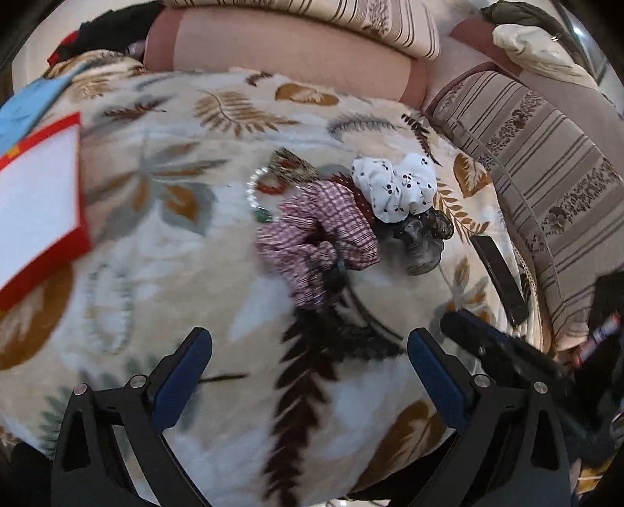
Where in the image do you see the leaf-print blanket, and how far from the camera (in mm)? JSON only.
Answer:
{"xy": [195, 242], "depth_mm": 265}

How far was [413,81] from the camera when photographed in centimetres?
61.3

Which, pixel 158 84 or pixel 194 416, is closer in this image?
pixel 194 416

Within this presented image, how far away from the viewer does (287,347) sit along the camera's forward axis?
9.40 inches

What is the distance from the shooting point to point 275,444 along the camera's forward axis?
18.2 cm

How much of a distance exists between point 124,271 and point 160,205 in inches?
4.17

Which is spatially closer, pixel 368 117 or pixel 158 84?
pixel 158 84

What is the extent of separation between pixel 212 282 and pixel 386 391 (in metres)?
0.238

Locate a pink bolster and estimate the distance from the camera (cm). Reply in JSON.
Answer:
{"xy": [293, 55], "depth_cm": 46.3}

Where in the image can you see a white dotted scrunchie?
(398, 187)

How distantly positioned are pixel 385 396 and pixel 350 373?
5.7 cm

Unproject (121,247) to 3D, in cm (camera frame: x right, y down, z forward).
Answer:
(-22.6, -1.6, 22.1)

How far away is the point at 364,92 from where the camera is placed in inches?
23.93

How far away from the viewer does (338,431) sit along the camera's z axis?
0.205 meters

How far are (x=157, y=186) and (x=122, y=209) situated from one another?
0.211ft

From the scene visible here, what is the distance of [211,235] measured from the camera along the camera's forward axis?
27.8 centimetres

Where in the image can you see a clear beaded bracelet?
(252, 185)

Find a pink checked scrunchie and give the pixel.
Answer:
(324, 234)

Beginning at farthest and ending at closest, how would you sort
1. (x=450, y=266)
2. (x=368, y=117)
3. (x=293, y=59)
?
(x=368, y=117) > (x=293, y=59) > (x=450, y=266)

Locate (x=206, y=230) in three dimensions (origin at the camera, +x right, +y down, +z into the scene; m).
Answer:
(-0.131, -0.039, 0.279)

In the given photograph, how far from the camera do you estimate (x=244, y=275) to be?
26.8 cm

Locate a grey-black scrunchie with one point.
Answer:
(425, 242)

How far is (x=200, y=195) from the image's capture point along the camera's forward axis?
305mm
